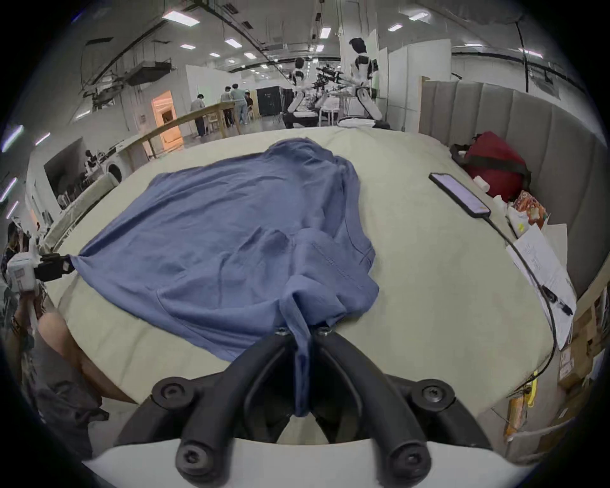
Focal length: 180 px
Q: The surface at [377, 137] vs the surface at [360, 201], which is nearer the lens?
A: The surface at [360, 201].
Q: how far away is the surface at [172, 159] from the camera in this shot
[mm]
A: 761 millimeters.
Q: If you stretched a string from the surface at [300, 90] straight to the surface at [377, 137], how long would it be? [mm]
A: 3223 millimeters.
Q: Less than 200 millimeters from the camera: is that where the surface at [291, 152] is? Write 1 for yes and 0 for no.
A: 0
